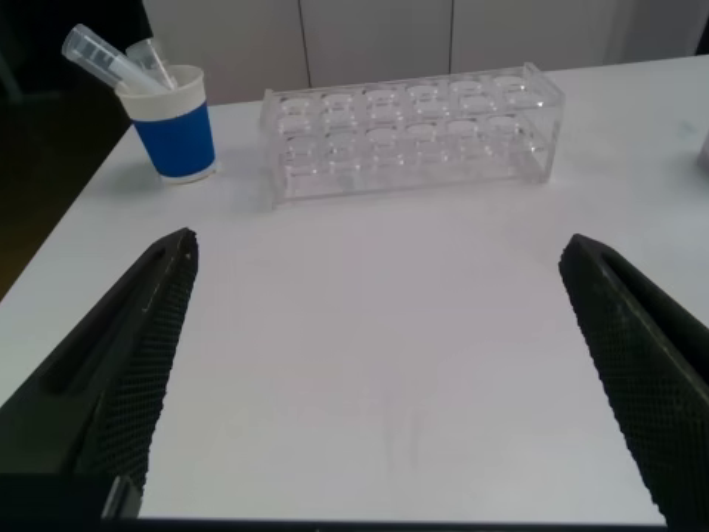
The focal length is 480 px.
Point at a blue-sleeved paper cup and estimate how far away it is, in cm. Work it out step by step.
Position in the image: (170, 116)
Opposite edges: (164, 93), (196, 179)
Size in the image = sqrt((196 - 164)^2 + (179 - 93)^2) = 92 px
Actual size: about 8.6 cm
Depth = focal length * actual size / size in the image = 480 * 8.6 / 92 = 44.9 cm
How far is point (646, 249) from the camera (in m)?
0.334
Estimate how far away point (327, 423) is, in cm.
25.5
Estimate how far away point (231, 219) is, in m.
0.411
